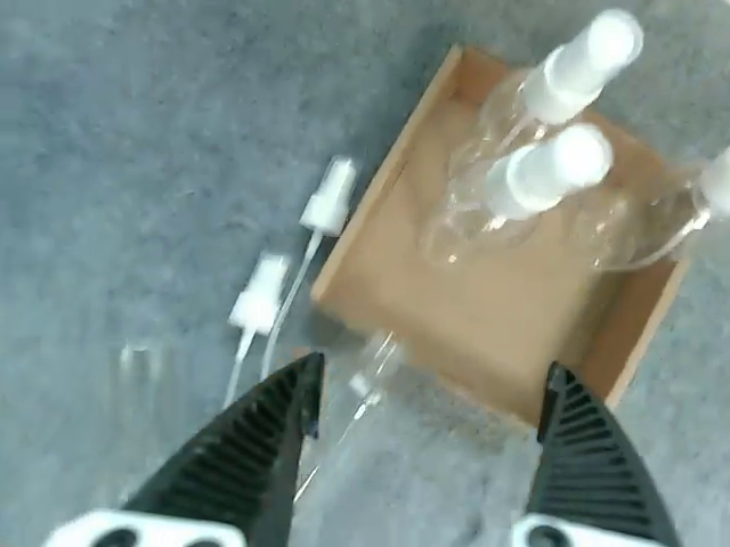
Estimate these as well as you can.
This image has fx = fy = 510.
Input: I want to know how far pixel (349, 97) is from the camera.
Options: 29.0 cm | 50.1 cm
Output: 29.0 cm
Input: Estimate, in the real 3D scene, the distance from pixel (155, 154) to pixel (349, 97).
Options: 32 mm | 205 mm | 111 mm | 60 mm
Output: 111 mm
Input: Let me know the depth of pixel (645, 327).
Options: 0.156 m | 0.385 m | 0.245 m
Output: 0.245 m
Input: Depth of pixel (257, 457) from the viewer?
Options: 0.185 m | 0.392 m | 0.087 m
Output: 0.087 m
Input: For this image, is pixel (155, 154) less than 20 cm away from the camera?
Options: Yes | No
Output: No
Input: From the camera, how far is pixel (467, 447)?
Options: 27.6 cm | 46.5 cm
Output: 27.6 cm
